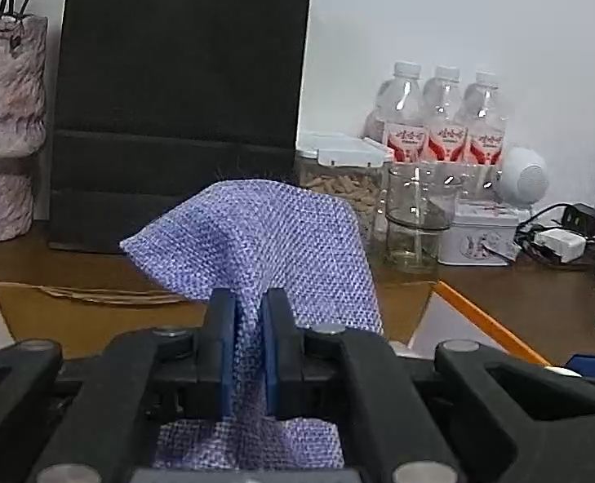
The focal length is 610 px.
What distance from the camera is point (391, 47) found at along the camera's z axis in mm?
753

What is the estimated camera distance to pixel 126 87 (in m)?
0.588

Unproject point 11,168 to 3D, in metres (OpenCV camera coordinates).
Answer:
(-0.301, -0.071, 0.593)

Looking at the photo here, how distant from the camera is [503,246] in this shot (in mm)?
734

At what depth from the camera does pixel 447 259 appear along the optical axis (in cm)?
72.1

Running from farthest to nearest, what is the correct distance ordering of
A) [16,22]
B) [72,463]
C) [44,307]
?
[16,22] > [44,307] > [72,463]

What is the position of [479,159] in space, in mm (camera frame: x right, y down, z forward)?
(243, -104, 784)

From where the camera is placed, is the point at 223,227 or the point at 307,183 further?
the point at 307,183

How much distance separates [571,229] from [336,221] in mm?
788

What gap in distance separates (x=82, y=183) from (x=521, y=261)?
542 millimetres

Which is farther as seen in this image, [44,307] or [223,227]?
[44,307]

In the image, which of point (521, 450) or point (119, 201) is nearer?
point (521, 450)

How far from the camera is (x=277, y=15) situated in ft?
1.950

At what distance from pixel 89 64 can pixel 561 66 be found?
66.4cm

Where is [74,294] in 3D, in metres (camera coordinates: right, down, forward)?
(-0.144, 0.038, 0.380)

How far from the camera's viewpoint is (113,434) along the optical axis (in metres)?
0.071

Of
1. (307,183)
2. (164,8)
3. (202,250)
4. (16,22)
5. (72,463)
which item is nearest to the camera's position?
(72,463)

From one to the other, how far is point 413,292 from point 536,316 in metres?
0.210

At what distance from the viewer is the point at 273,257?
0.183 m

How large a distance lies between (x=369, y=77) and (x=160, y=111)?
11.49 inches

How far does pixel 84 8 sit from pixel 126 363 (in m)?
0.556

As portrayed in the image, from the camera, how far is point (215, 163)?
631 millimetres

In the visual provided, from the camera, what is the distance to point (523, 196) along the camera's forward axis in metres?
0.805
